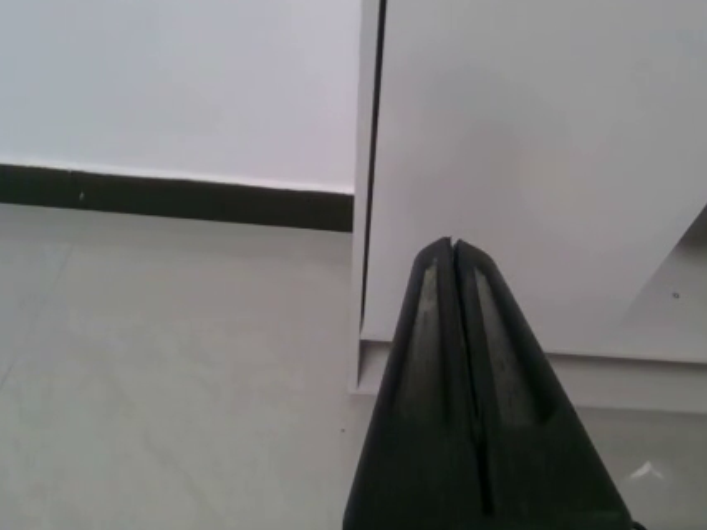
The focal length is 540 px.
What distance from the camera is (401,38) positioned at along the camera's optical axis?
31.1 centimetres

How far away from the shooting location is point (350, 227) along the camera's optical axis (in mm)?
817

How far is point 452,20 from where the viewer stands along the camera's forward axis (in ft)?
0.987

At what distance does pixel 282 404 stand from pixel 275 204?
29.1cm

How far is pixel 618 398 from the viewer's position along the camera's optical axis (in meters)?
0.676

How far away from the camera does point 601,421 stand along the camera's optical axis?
67.3 cm

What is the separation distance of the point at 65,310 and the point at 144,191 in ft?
0.631

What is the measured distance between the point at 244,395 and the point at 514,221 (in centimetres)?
41.7

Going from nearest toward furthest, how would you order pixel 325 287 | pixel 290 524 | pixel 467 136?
pixel 467 136 < pixel 290 524 < pixel 325 287

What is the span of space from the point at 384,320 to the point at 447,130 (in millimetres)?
229

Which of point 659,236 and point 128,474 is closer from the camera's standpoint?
point 659,236

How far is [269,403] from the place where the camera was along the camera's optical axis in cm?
67.2

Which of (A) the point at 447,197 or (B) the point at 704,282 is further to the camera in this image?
(B) the point at 704,282

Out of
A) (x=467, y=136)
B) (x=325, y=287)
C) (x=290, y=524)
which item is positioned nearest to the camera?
(x=467, y=136)

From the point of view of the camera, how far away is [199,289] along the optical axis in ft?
2.497

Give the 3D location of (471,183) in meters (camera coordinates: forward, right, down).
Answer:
(0.390, 0.087, -0.060)

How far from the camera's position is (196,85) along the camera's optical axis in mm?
681

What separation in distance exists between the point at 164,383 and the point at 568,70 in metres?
0.579

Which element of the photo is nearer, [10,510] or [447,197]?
[447,197]

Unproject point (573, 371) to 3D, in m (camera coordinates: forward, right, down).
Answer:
(0.683, 0.293, 0.142)

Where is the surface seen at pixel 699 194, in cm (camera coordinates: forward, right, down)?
(38.2, 26.2, -5.4)

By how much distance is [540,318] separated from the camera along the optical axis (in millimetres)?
517

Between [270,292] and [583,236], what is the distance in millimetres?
456
